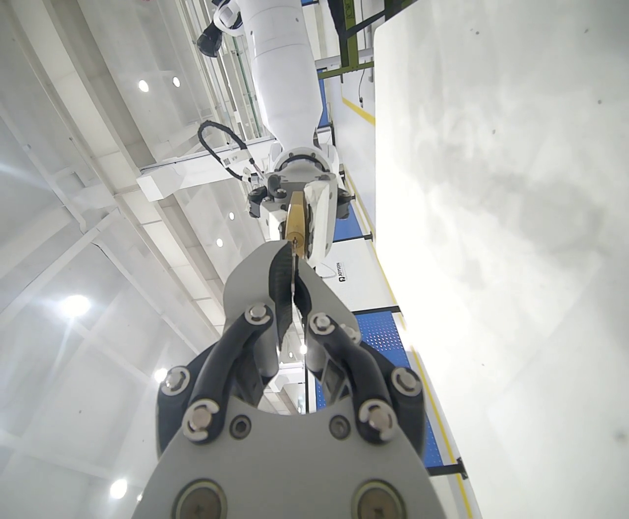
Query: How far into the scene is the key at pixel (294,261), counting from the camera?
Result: 0.13 metres
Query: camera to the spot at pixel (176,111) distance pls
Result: 4.32 metres
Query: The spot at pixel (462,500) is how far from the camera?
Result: 1.41 metres
